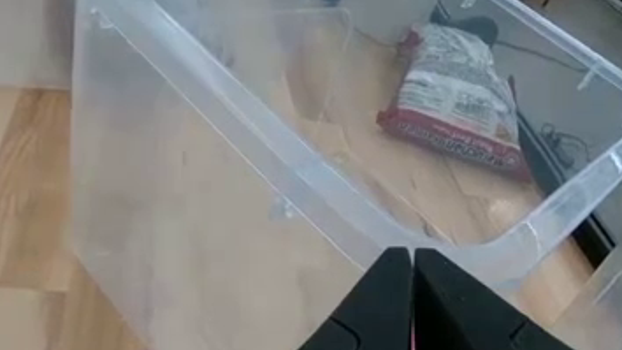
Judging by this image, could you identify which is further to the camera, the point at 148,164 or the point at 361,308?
the point at 148,164

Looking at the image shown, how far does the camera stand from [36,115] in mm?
331

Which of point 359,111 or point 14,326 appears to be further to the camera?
point 359,111

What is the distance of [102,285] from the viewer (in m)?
0.26

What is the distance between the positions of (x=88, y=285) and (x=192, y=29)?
0.12 meters

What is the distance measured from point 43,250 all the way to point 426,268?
8.77 inches

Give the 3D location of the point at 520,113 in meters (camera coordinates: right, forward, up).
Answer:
(0.134, 0.352, 0.039)

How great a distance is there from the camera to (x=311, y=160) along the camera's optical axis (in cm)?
13.6

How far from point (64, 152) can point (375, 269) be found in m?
0.27

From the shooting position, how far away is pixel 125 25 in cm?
16.1

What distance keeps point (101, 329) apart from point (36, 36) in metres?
0.18

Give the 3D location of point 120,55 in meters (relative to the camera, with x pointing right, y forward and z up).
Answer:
(-0.061, 0.190, 0.039)

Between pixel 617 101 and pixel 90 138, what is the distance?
0.871 ft

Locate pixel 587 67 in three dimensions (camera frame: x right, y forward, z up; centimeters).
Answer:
(15.7, 30.9, 6.1)

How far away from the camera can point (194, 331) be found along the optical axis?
9.32 inches

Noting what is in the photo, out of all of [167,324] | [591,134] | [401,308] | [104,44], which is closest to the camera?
[401,308]

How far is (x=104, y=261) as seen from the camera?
255mm

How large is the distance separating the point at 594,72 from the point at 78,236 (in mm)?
279

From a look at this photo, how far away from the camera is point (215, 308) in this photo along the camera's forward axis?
8.96 inches

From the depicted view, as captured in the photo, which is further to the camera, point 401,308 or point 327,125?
point 327,125

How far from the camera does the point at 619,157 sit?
0.691ft

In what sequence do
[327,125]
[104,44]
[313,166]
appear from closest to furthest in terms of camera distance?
[313,166] < [104,44] < [327,125]

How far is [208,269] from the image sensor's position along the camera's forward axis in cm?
21.9
